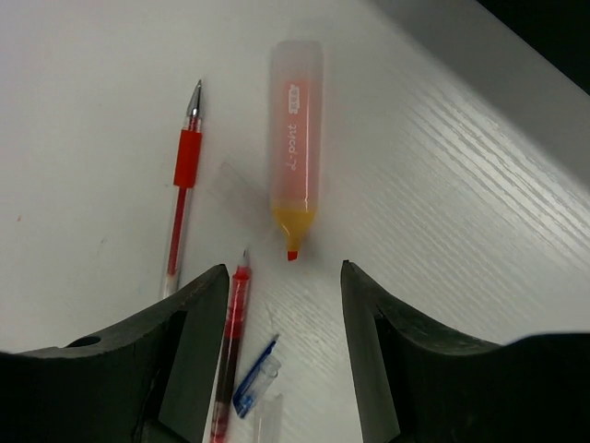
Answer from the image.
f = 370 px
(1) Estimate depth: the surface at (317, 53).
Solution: approx. 17.3cm
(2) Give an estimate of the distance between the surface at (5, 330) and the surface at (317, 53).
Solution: approx. 25.6cm
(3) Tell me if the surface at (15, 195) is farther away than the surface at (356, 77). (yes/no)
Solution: yes
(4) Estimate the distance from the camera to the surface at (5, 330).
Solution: approx. 23.4cm
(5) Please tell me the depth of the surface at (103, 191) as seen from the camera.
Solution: approx. 20.5cm
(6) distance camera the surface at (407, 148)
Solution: approx. 17.3cm
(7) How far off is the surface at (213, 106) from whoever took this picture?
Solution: approx. 18.6cm
